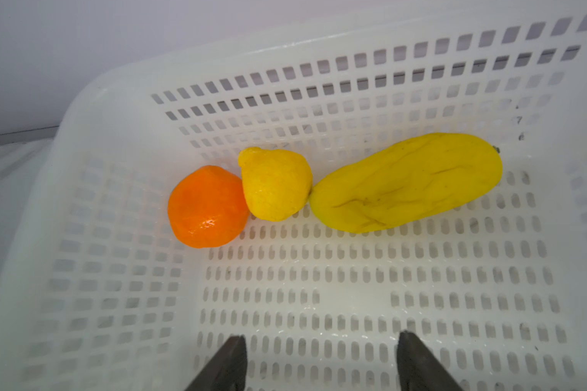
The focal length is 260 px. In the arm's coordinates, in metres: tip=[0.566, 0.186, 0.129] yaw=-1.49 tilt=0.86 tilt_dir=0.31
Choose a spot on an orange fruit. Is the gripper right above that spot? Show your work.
Orange fruit: pixel (207, 204)
Where the gripper would land: (353, 326)
Gap right in the picture ~ -0.097 m
Gap up in the picture ~ 0.079 m
Picture right, in the arm's axes = (cos(yaw), sin(yaw)) = (cos(-1.49), sin(-1.49)) = (0.081, -0.997)
Picture up, in the arm's axes = (-sin(yaw), cos(yaw)) = (0.997, 0.081)
Move = gap right * picture right + gap up * picture up = -0.097 * (0.081, -0.997) + 0.079 * (0.997, 0.081) = (0.071, 0.103) m
New position = tip + move = (0.566, 0.186) + (0.071, 0.103) = (0.637, 0.289) m
Distance to move = sqrt(0.071**2 + 0.103**2) = 0.125 m
Lined up (within 0.02 m)? 0.125 >= 0.02, so no
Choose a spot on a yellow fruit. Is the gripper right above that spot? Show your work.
Yellow fruit: pixel (435, 170)
Where the gripper would land: (353, 326)
Gap right in the picture ~ 0.061 m
Gap up in the picture ~ 0.084 m
Picture right, in the arm's axes = (cos(yaw), sin(yaw)) = (cos(-1.49), sin(-1.49)) = (0.081, -0.997)
Picture up, in the arm's axes = (-sin(yaw), cos(yaw)) = (0.997, 0.081)
Move = gap right * picture right + gap up * picture up = 0.061 * (0.081, -0.997) + 0.084 * (0.997, 0.081) = (0.089, -0.054) m
New position = tip + move = (0.566, 0.186) + (0.089, -0.054) = (0.655, 0.132) m
Distance to move = sqrt(0.089**2 + (-0.054)**2) = 0.104 m
Lined up (within 0.02 m)? 0.104 >= 0.02, so no
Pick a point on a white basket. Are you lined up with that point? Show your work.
White basket: pixel (539, 282)
Where the gripper would land: (353, 326)
Gap right in the picture ~ 0.122 m
Gap up in the picture ~ 0.024 m
Picture right, in the arm's axes = (cos(yaw), sin(yaw)) = (cos(-1.49), sin(-1.49)) = (0.081, -0.997)
Picture up, in the arm's axes = (-sin(yaw), cos(yaw)) = (0.997, 0.081)
Move = gap right * picture right + gap up * picture up = 0.122 * (0.081, -0.997) + 0.024 * (0.997, 0.081) = (0.034, -0.120) m
New position = tip + move = (0.566, 0.186) + (0.034, -0.120) = (0.600, 0.066) m
Distance to move = sqrt(0.034**2 + (-0.120)**2) = 0.125 m
Lined up (within 0.02 m)? 0.125 >= 0.02, so no
